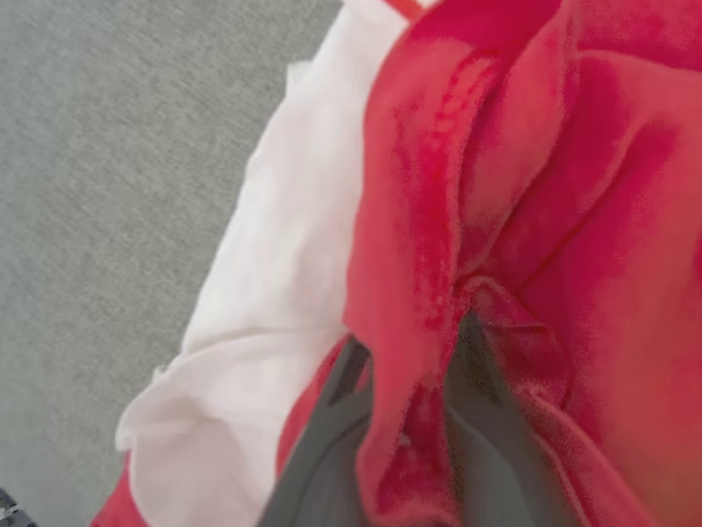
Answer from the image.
How far does point x=102, y=369 lie from the point of view of this shot? Report lengths in centimeters. 17.0 centimetres
How far does the camera sit from point x=94, y=46? Report lengths in centimeters. 16.0 centimetres
What's the range from the camera to point x=252, y=25? Report lengths in centimeters. 13.8 centimetres
Give the 3D distance separating point x=25, y=81 and point x=129, y=101. Report lengths in centimeters. 4.2 centimetres
Which one is more in the foreground, point x=194, y=107 or point x=15, y=252? Point x=194, y=107
Compute the depth of point x=129, y=101 in camera coordinates. Report lengths in centimeters. 15.6 centimetres
Estimate the distance between the camera and point x=25, y=81. Report lengths in centimeters. 17.3 centimetres
